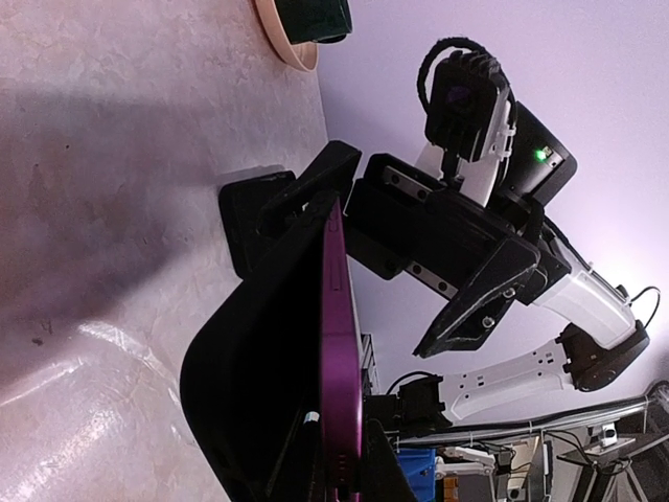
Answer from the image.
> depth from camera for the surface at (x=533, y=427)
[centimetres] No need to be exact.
71 cm
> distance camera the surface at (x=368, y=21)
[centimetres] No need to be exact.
62 cm
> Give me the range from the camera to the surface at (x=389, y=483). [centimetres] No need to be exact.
6 cm
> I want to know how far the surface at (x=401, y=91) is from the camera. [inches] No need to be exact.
25 in
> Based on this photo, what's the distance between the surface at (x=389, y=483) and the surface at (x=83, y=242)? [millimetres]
149 mm
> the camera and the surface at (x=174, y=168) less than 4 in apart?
nope
